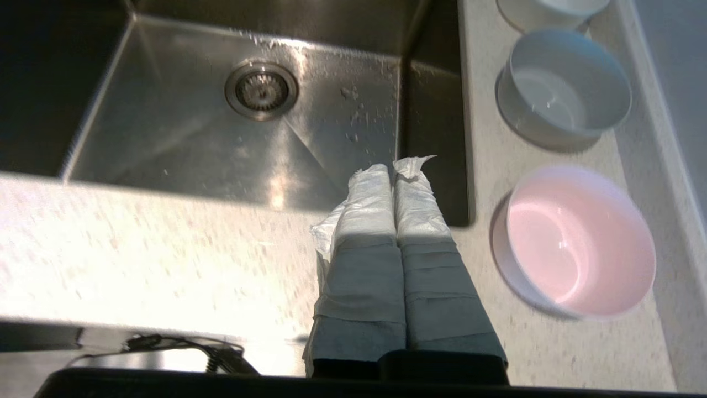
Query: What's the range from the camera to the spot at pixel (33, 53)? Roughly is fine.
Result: In this image, the depth of the spot at pixel (33, 53) is roughly 43 cm.
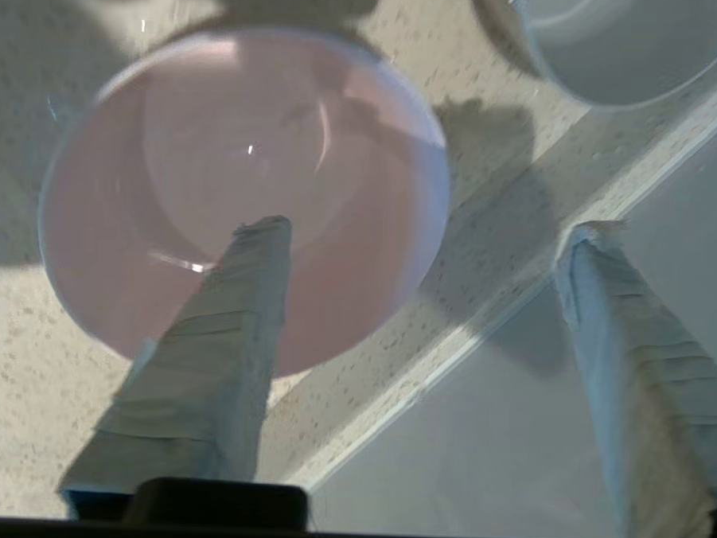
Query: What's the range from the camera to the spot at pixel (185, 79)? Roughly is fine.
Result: In this image, the depth of the spot at pixel (185, 79) is roughly 17 cm.
